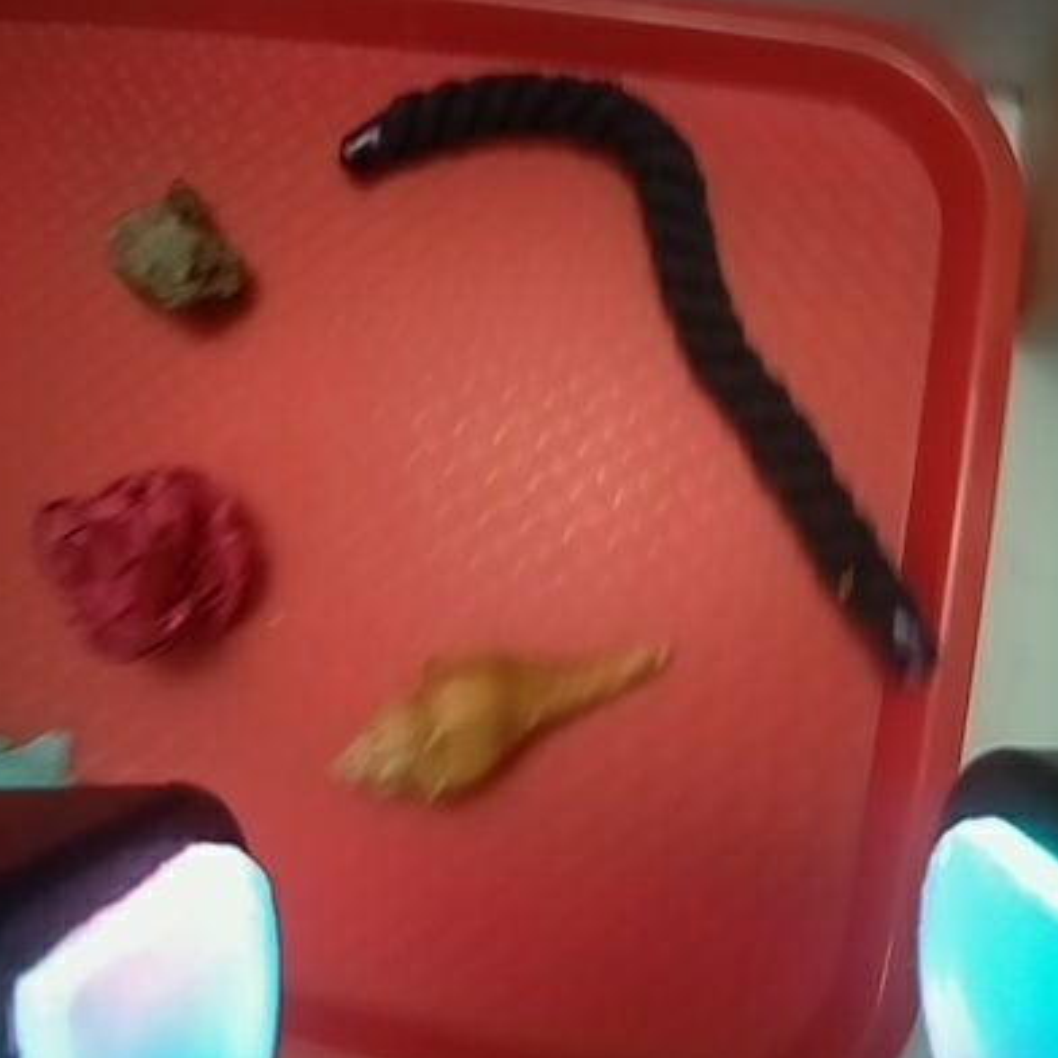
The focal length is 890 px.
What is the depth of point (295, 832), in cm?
23.3
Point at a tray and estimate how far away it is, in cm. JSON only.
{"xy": [549, 945], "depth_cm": 22.7}
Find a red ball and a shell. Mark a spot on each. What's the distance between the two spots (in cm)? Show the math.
Red ball: at (147, 560), depth ≈ 20.7 cm
Shell: at (484, 719), depth ≈ 21.1 cm
Gap across the image ≈ 8.8 cm
Depth gap = 21.1 - 20.7 = 0.4 cm
Total distance = √(gap across the image² + depth gap²) = √(8.8² + 0.4²) = 8.8 cm
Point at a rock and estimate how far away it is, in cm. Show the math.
Location: (174, 252)
Edge pixels: (138, 205), (207, 309)
Size in pixels = √((207 - 138)² + (309 - 205)²) = 125 px
Real size ≈ 3.1 cm
Depth = focal length × real size / size in pixels = 890 × 3.1 / 125 = 22.1 cm
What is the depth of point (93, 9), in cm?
26.3
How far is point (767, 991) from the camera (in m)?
0.223
